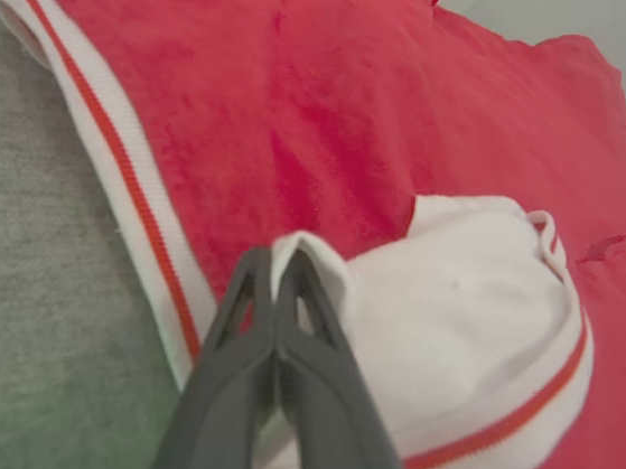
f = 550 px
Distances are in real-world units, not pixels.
Kindly provide the distance between the spot at pixel x=30, y=233 and the spot at pixel x=15, y=362. about 2.4 cm
i need the depth for the spot at pixel x=10, y=344 about 9.1 cm
What distance is there between the spot at pixel x=25, y=232 and the spot at pixel x=17, y=259? about 0.6 cm
If you measured straight from the spot at pixel x=10, y=344 to the spot at pixel x=7, y=202 with a ruler, what would you get? about 2.8 cm
Could you estimate how far the spot at pixel x=7, y=202 is from the camera? about 10.1 cm
Between the spot at pixel x=3, y=92 and the spot at pixel x=15, y=362, what's closest to the camera? the spot at pixel x=15, y=362
Is the spot at pixel x=17, y=259 more than 6 cm from where the picture was taken? yes
Determine whether the spot at pixel x=30, y=233 is located at a distance greater than 7 cm from the camera. yes
